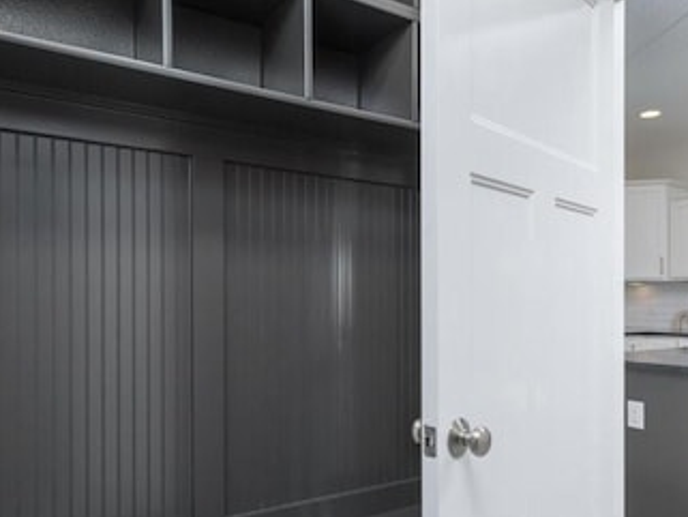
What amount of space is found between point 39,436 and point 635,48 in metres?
3.91

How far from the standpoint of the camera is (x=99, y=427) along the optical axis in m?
1.39

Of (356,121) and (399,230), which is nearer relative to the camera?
(356,121)

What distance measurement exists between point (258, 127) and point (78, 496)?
1.03 meters

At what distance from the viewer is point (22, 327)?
4.38 feet

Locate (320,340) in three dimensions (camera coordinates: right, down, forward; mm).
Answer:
(-66, 246, 1702)

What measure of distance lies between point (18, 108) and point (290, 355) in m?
0.88

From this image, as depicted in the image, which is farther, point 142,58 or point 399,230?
point 399,230

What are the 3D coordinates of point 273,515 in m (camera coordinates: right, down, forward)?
(-0.19, 0.72, 1.56)

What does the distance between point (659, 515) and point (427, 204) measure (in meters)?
2.33

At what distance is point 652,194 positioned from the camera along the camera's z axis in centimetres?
563

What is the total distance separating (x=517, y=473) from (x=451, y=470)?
26 cm

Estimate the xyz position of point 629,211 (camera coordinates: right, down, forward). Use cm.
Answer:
(293, -47, 582)

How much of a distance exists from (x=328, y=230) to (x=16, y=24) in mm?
900

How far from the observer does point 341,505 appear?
1.68 m

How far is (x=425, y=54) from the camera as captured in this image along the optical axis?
1.08 meters

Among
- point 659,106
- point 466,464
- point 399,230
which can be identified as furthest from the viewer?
point 659,106

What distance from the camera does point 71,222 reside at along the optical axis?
1.41m

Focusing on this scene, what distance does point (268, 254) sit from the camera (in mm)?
1644

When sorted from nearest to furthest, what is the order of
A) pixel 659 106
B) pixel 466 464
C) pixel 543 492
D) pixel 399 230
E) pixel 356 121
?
pixel 466 464, pixel 543 492, pixel 356 121, pixel 399 230, pixel 659 106

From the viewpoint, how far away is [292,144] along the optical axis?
1689mm

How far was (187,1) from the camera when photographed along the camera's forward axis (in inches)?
60.7

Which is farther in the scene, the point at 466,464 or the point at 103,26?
the point at 103,26
